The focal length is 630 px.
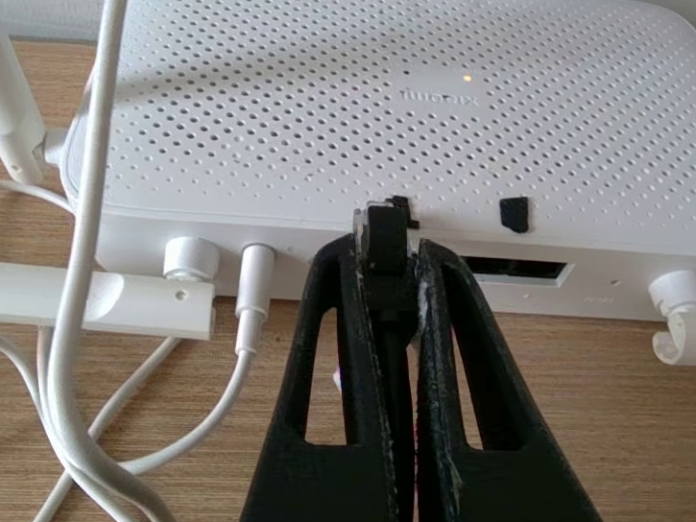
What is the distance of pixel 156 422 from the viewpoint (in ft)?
0.504

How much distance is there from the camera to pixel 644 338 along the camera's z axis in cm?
18.3

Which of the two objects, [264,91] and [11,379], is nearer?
[11,379]

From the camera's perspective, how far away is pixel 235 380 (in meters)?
0.138

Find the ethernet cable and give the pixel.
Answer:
(385, 237)

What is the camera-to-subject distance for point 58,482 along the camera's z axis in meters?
0.142

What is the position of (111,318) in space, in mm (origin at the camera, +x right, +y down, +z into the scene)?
(-55, 13, 143)

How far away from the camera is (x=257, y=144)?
167 mm

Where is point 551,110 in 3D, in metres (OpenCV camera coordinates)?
(0.060, -0.045, 0.189)

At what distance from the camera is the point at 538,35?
0.694ft

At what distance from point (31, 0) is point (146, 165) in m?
0.119

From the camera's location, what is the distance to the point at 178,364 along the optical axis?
0.164 metres

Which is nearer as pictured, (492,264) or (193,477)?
(193,477)

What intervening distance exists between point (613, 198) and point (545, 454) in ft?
0.358

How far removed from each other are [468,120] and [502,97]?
0.016 meters

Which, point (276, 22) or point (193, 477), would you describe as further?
point (276, 22)

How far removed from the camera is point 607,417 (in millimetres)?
166

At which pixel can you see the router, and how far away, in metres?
[410,104], 0.183 metres

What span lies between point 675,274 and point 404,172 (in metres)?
0.077
